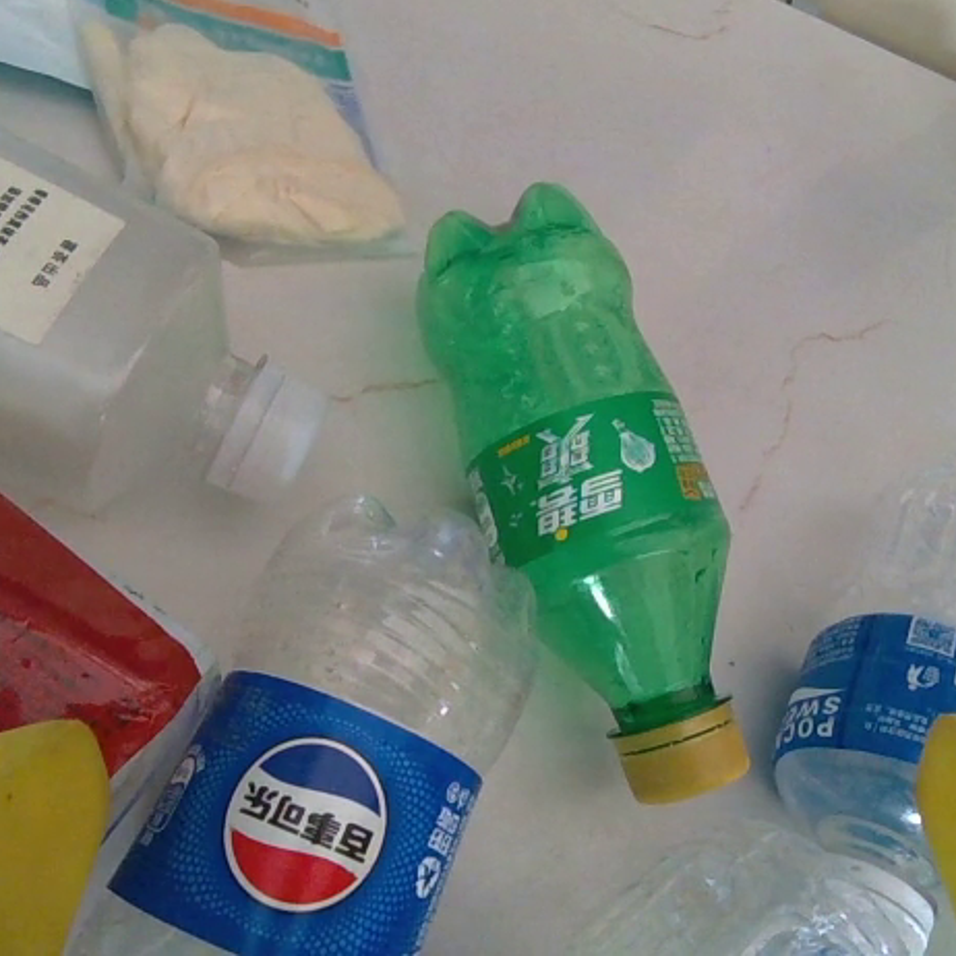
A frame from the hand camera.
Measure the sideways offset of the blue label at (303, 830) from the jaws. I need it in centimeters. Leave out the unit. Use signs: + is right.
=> -3.3
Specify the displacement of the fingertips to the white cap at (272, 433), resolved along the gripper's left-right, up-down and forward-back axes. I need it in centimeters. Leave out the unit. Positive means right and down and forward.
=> (-5.0, -0.2, +8.9)
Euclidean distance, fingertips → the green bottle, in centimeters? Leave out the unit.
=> 10.0
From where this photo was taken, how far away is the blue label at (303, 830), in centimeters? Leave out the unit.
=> 13.3
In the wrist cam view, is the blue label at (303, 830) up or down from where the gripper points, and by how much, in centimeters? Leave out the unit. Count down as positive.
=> +4.1
